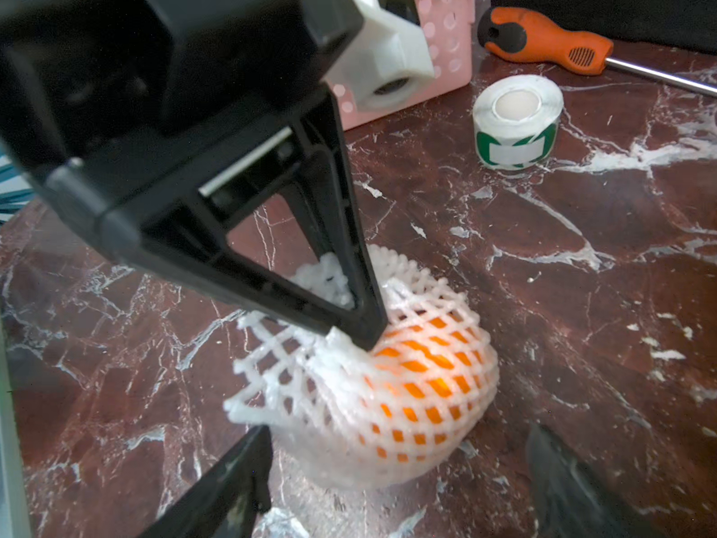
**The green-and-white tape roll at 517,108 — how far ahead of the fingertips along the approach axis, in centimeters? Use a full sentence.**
The fingertips would come level with the green-and-white tape roll at 517,108 after a forward move of 15.6 cm.

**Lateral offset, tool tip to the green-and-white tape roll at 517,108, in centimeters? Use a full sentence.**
To line the gripper up with the green-and-white tape roll at 517,108, it needs to move 7.6 cm to the right.

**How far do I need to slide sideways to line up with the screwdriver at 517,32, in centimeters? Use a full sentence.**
The lateral offset of the screwdriver at 517,32 from the gripper fingertips is 8.8 cm to the right.

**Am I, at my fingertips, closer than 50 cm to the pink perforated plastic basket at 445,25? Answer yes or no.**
yes

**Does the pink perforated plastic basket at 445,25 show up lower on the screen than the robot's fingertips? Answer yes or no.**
No.

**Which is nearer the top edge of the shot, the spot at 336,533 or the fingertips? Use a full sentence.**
The fingertips are closer to the top edge than the spot at 336,533.

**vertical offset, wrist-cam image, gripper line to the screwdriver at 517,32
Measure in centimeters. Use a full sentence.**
The up/down offset of the screwdriver at 517,32 from the tool axis, in the end effector's frame, is 13.3 cm up.

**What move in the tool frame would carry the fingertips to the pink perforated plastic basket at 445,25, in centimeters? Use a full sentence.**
The gripper should go 3.1 cm to the right, 13.3 cm up and 19.3 cm forward.

